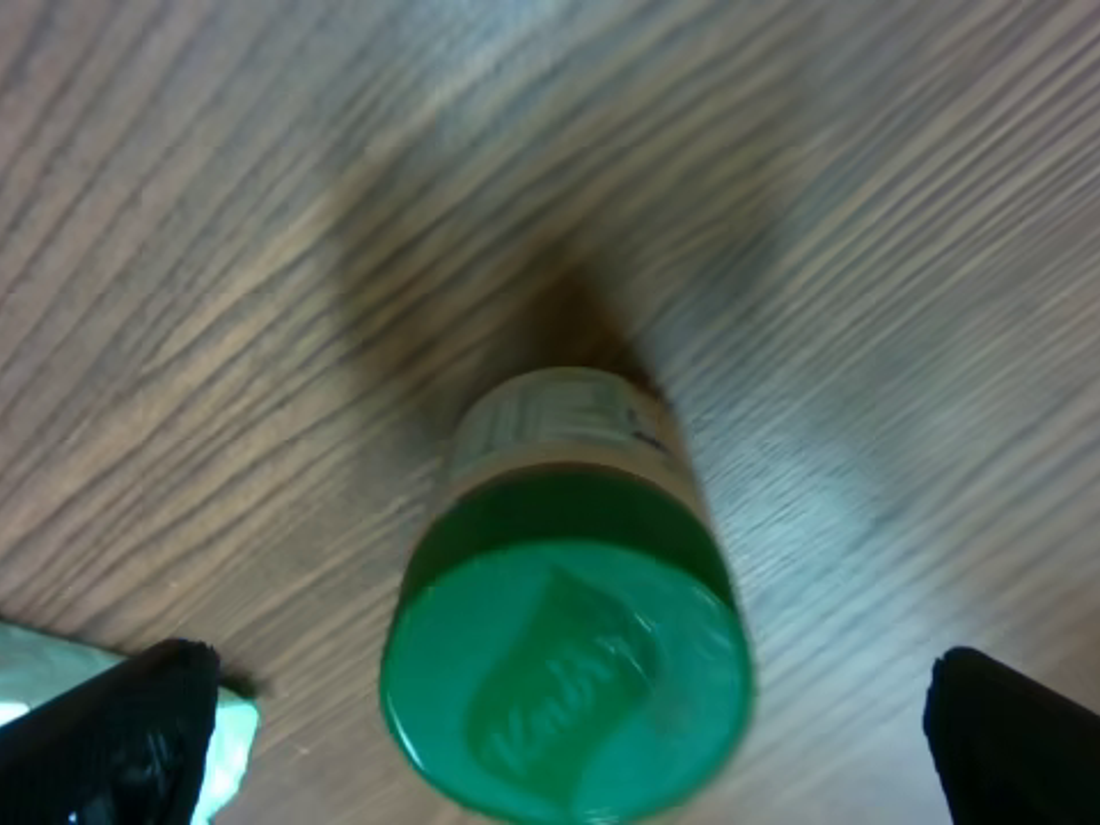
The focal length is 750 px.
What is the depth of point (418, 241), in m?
0.18
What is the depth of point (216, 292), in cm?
18.4
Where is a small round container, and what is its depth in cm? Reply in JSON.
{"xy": [564, 684], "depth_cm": 12.3}
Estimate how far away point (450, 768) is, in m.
0.13
